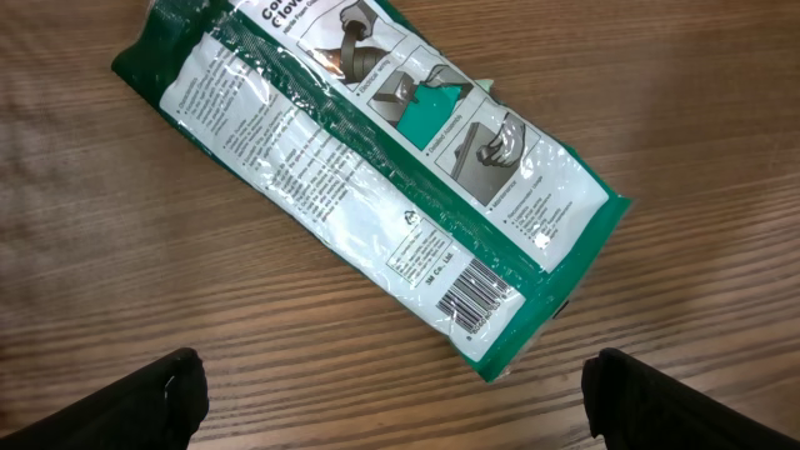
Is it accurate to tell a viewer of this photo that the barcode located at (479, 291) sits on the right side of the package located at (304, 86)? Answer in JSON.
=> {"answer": "yes"}
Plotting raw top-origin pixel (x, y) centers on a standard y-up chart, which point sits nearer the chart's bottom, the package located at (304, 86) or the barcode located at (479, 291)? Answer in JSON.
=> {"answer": "the package"}
